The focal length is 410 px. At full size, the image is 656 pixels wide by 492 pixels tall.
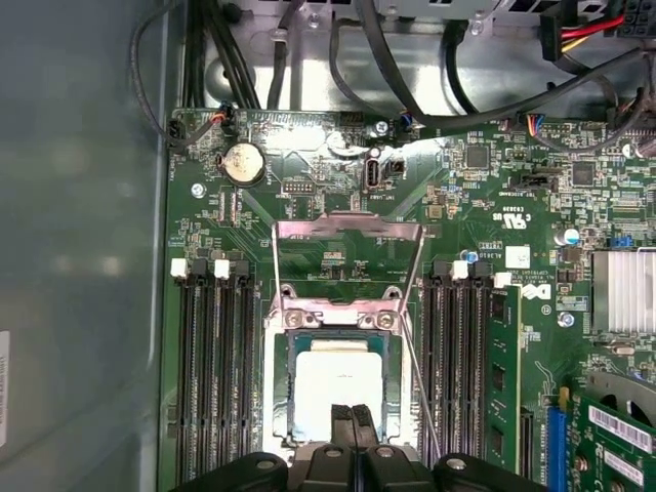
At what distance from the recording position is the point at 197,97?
0.225 m

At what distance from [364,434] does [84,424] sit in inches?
3.93

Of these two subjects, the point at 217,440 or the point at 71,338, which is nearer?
the point at 71,338

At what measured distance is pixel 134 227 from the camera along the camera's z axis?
0.179 m

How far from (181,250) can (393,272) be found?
4.33 inches

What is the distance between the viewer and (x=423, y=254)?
212mm

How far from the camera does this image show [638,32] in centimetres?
16.8

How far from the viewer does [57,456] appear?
129mm

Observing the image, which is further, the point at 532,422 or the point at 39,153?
the point at 532,422

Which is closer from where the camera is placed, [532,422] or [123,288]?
[123,288]

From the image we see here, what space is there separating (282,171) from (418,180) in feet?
0.236

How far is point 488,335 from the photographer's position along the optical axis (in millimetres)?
206

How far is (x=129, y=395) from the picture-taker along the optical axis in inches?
7.04

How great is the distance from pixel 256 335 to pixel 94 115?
0.122 m

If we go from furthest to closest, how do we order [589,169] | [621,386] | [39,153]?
[589,169] → [621,386] → [39,153]

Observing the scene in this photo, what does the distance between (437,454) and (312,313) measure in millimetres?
98

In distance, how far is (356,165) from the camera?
0.214 meters

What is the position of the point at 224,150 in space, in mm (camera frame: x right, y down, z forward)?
(-53, -51, 207)

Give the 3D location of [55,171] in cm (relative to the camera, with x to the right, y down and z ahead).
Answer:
(-8.2, -2.4, 12.0)

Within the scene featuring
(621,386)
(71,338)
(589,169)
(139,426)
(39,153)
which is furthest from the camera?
(589,169)

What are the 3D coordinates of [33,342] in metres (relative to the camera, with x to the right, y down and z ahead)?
(-0.085, 0.026, 0.115)

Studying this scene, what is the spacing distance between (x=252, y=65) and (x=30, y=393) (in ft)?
0.631

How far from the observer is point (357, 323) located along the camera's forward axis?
206 millimetres
